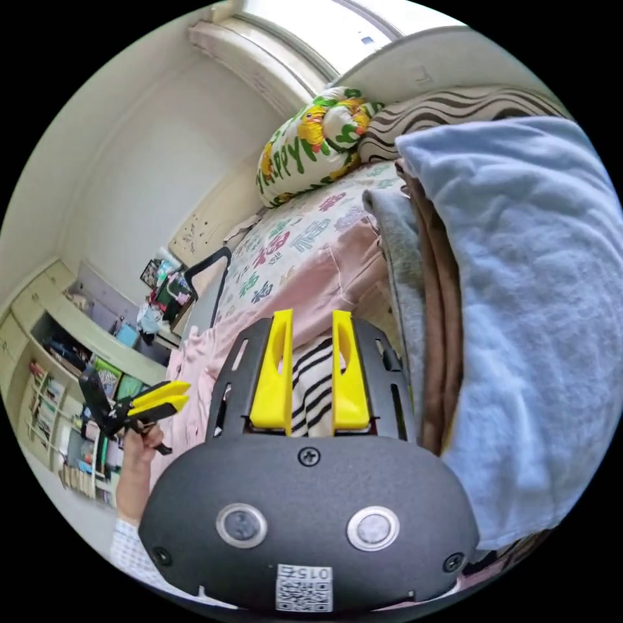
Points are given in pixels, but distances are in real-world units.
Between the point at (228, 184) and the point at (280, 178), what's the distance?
Estimated: 1.085 metres.

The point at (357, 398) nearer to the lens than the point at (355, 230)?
yep

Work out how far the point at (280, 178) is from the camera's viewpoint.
Its depth is about 1.070 metres.

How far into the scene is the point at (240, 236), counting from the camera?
1.628 metres or so.

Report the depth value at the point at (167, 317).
1.879 metres, roughly.

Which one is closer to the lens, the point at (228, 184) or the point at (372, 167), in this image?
The closer one is the point at (372, 167).

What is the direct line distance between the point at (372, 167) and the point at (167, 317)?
Just about 2.542 metres.

